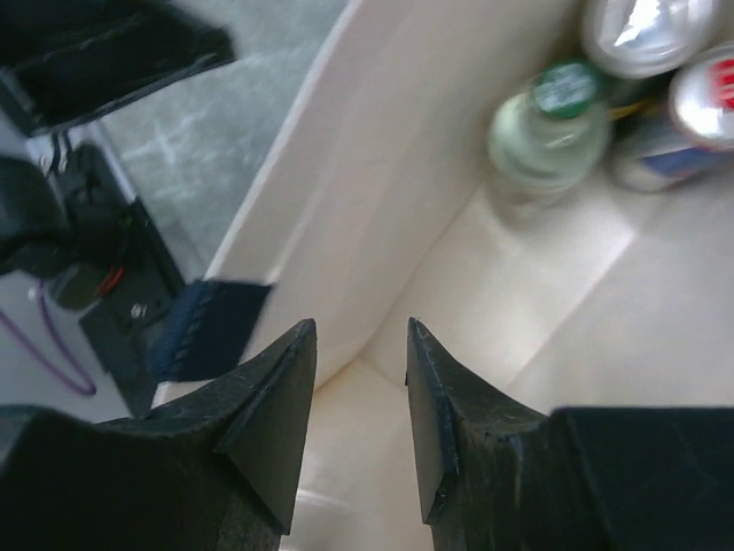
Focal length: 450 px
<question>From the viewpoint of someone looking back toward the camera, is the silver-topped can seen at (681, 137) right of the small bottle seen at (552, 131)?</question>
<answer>no</answer>
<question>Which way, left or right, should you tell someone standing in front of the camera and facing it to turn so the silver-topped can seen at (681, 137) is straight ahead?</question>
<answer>left</answer>
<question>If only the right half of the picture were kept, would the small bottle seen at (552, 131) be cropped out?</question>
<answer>no</answer>
